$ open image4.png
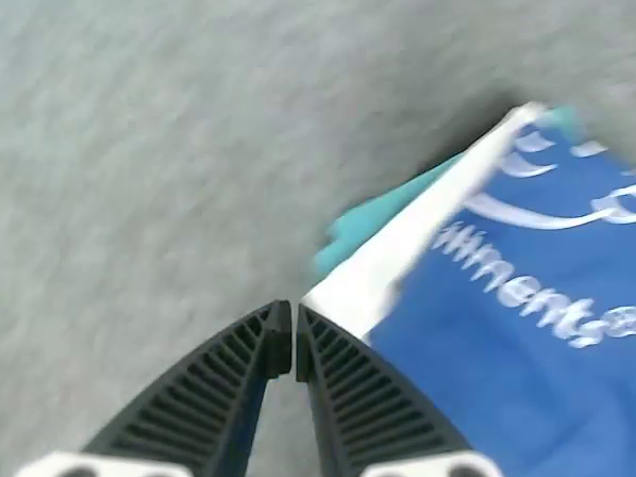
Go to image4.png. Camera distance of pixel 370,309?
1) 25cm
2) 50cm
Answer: 1) 25cm
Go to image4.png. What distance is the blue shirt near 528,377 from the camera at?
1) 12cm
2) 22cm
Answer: 2) 22cm
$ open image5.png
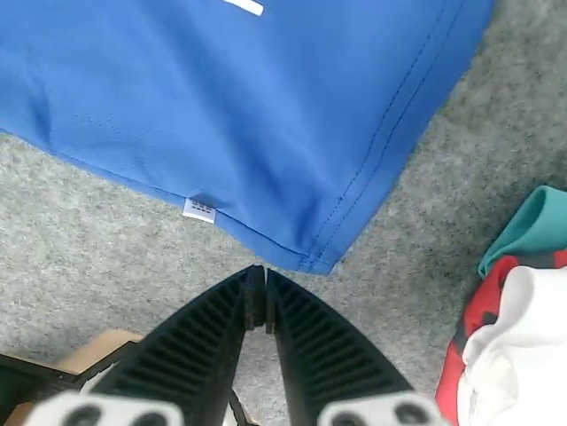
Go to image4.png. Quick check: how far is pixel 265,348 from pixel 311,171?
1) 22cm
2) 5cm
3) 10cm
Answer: 1) 22cm
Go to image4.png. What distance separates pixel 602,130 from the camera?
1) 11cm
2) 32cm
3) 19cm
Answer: 2) 32cm
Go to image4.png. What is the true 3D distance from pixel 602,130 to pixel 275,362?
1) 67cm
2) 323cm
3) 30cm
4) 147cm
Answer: 3) 30cm
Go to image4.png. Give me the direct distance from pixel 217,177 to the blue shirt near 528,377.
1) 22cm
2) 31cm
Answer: 1) 22cm
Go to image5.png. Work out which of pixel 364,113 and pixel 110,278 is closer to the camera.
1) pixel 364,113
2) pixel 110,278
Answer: 1) pixel 364,113
